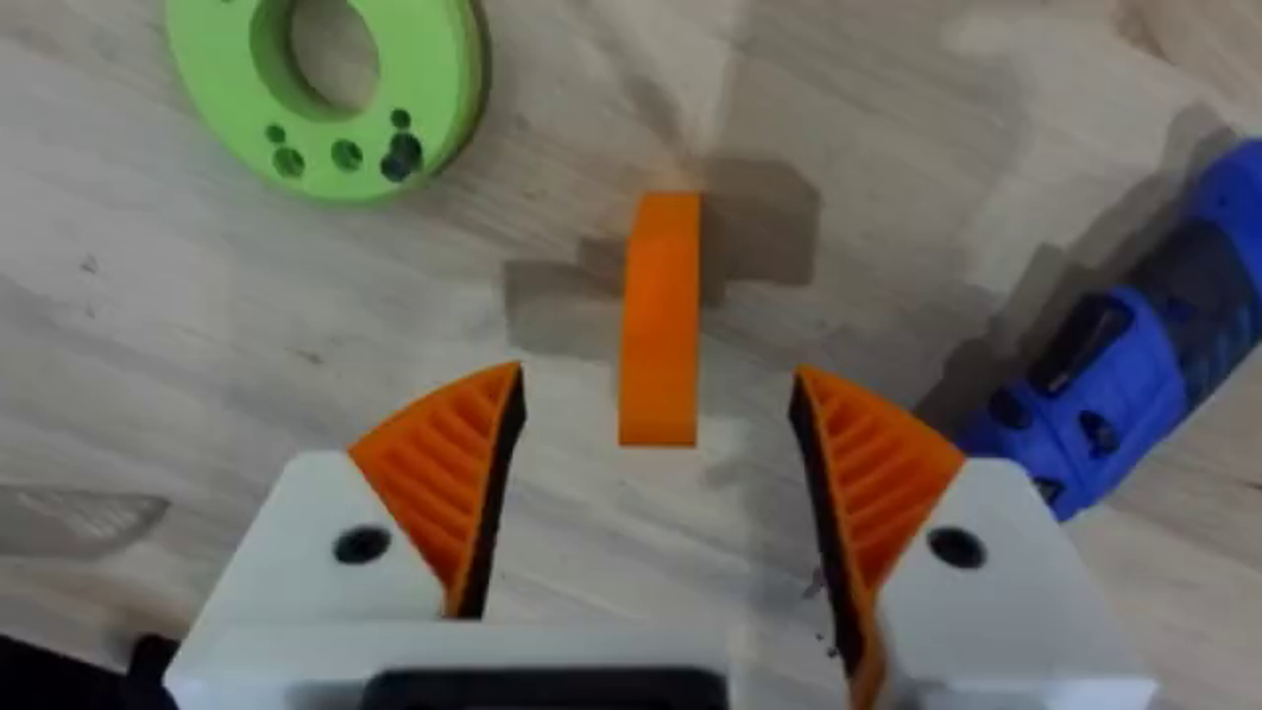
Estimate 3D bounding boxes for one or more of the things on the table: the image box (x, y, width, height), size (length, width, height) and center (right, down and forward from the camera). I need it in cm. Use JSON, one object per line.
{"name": "orange rectangular block", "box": [619, 191, 81, 255], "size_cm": [4.0, 1.9, 9.0], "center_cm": [1.0, -1.8, 20.8]}

